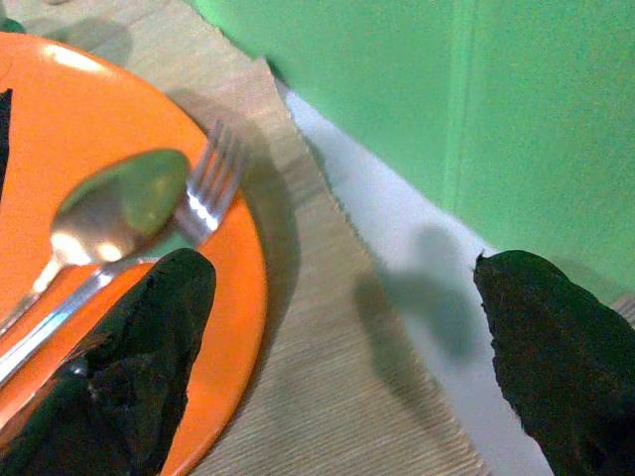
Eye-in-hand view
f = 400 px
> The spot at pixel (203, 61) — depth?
Approximately 23.2 centimetres
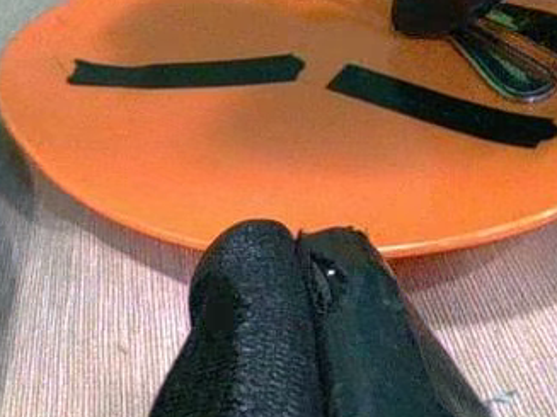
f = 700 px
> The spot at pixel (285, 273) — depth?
Approximately 7.9 centimetres
